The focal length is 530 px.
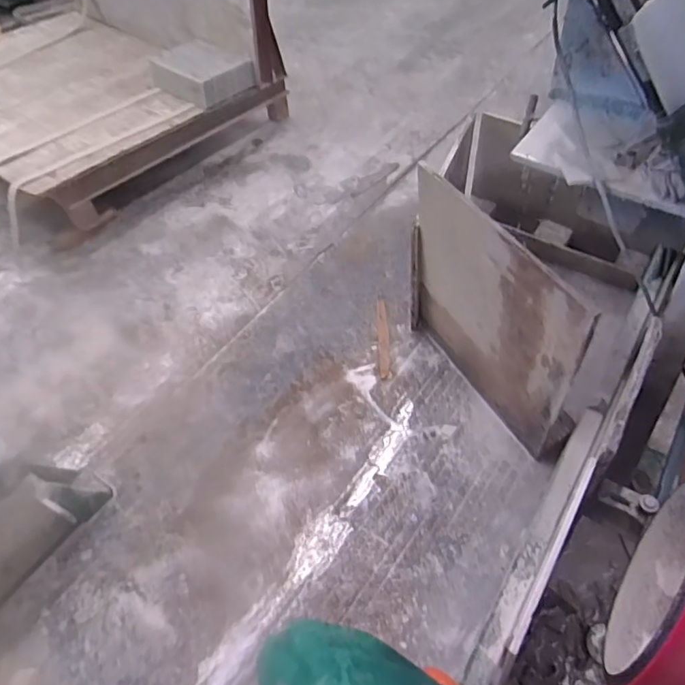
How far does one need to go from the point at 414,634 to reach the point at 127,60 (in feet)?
7.513

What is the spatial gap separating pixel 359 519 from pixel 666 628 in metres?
0.874

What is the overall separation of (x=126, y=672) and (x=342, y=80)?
238.7cm

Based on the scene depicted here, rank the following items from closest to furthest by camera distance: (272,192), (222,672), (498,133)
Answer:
1. (222,672)
2. (498,133)
3. (272,192)

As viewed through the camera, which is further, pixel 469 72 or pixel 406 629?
pixel 469 72

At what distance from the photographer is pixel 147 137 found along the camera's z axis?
1977 mm

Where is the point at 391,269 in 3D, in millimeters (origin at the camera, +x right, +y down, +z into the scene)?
(174, -247, 1802)

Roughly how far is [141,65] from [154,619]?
6.495 feet

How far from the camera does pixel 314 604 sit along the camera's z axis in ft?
3.872

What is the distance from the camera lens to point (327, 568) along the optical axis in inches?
48.22

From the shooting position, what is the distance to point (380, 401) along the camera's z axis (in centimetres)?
150.6

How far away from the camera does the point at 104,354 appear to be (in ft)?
5.479

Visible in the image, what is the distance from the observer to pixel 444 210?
1175 millimetres

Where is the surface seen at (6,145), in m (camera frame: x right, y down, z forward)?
(-1.100, -0.650, 1.898)

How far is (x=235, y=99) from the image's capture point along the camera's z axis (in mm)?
2151

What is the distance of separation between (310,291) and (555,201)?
0.868 m

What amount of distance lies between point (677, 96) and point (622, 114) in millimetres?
309

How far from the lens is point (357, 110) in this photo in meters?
2.377

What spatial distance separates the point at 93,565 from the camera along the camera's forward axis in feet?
4.259

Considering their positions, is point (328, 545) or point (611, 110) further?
point (328, 545)

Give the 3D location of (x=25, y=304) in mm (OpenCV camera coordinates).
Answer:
(-1030, -121, 1860)

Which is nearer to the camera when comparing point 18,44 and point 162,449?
point 162,449

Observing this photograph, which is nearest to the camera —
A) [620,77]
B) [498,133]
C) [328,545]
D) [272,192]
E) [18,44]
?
[620,77]
